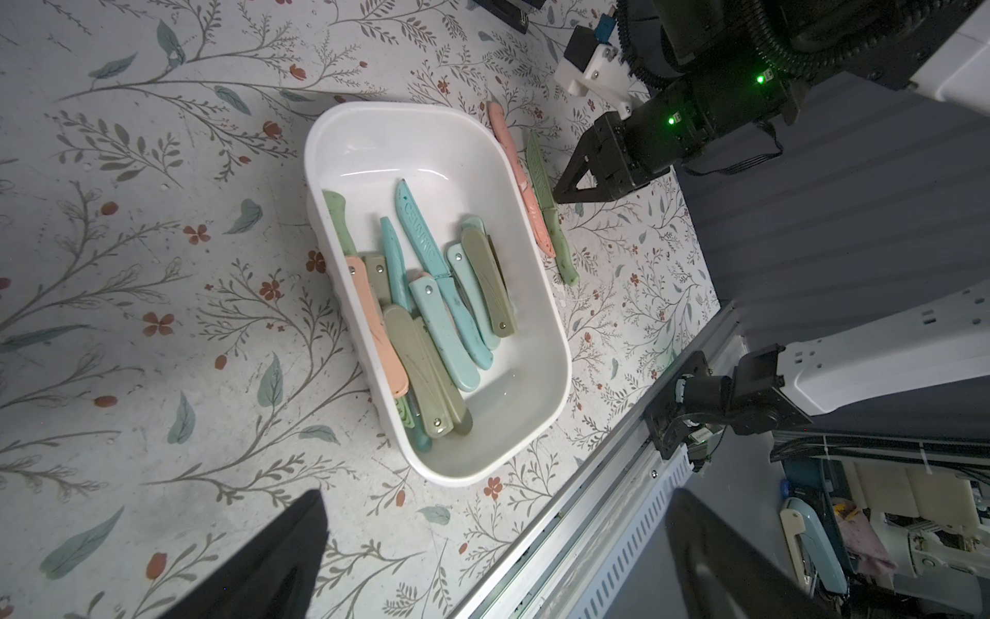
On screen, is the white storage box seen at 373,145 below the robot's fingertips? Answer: no
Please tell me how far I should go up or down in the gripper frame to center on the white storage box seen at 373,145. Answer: up by 7.3cm
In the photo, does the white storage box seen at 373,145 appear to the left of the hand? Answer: yes
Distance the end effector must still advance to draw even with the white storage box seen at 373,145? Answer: 22.6cm
